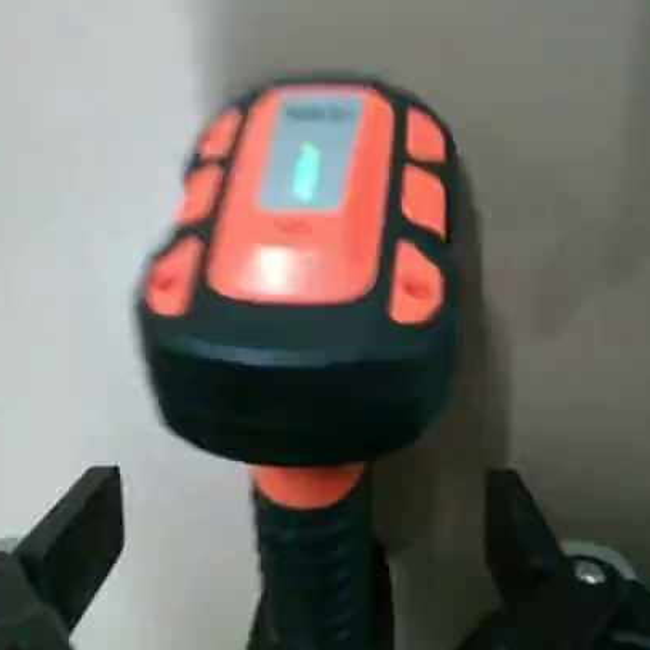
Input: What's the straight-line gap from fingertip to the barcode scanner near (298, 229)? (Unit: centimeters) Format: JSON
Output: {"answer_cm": 7.0}
